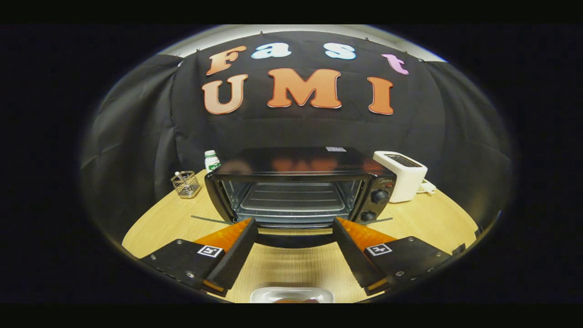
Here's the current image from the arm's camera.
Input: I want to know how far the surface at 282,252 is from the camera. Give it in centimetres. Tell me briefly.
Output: The depth at the surface at 282,252 is 24.7 centimetres.
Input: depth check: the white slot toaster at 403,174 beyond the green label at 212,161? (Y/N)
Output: N
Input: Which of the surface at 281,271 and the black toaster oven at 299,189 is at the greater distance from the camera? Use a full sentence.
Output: Ranking the surface at 281,271 and the black toaster oven at 299,189 by depth, the farther comes out as the black toaster oven at 299,189.
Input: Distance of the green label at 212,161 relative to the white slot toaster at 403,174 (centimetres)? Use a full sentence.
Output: Measured in 3D, the distance from the white slot toaster at 403,174 to the green label at 212,161 is 57.9 centimetres.
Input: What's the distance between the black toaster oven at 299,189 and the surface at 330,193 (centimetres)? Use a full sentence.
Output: The distance of the black toaster oven at 299,189 from the surface at 330,193 is about 8.3 centimetres.
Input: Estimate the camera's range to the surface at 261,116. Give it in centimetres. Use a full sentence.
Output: Seen from the camera, the surface at 261,116 lies at a depth of 75.6 centimetres.
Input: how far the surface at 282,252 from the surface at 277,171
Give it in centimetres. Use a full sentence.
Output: Between the surface at 282,252 and the surface at 277,171, the distance is 19.0 centimetres.
